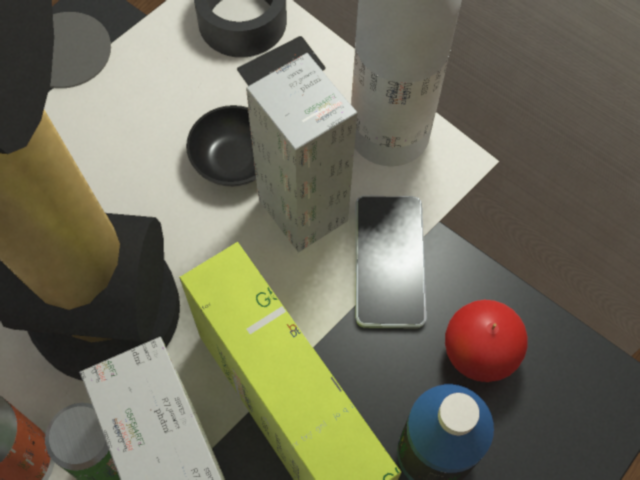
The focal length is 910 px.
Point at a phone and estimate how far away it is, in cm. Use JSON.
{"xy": [389, 262], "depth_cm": 91.0}
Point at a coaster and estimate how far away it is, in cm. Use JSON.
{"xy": [78, 49], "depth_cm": 101.8}
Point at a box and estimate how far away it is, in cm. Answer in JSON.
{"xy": [302, 150], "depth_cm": 74.3}
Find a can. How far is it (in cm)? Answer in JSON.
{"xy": [80, 444], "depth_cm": 70.7}
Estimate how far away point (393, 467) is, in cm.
68.1
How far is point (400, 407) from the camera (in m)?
0.858
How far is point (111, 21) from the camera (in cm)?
104.0
